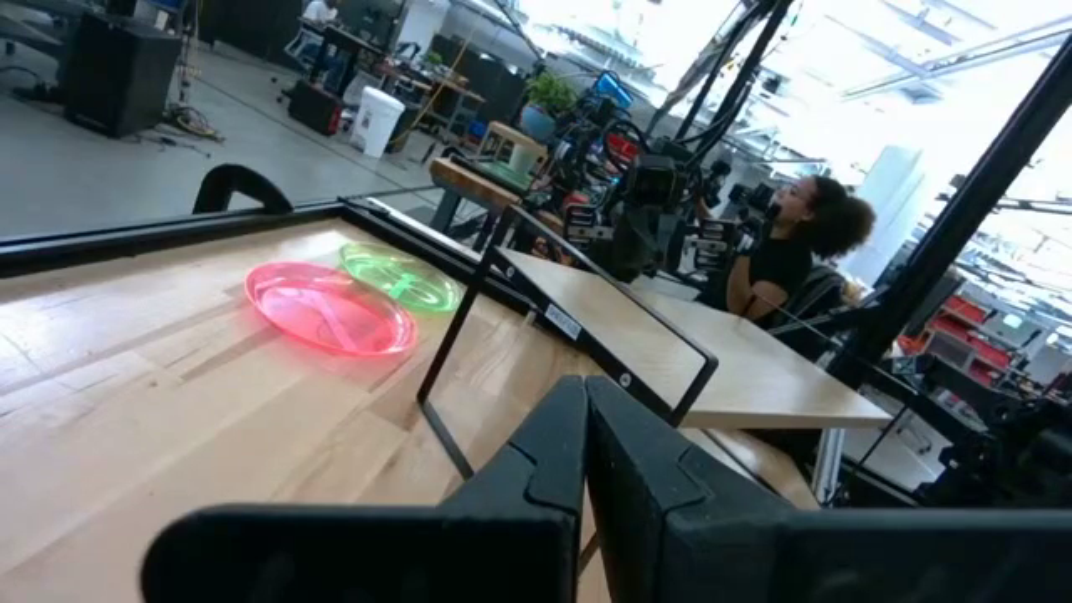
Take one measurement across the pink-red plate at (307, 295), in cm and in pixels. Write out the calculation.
True size: about 16.2 cm
Edges: (253, 271), (406, 348)
Size in pixels = sqrt((406 - 253)^2 + (348 - 271)^2) = 171 px
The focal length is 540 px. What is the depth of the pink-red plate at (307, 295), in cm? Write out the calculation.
Distance = focal length * true size / size in pixels = 540 * 16.2 / 171 = 51.2 cm
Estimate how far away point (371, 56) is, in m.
4.768
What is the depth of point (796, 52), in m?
4.247
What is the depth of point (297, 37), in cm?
491.2
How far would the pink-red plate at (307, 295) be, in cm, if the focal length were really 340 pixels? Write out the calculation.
Distance = focal length * true size / size in pixels = 340 * 16.2 / 171 = 32.2 cm
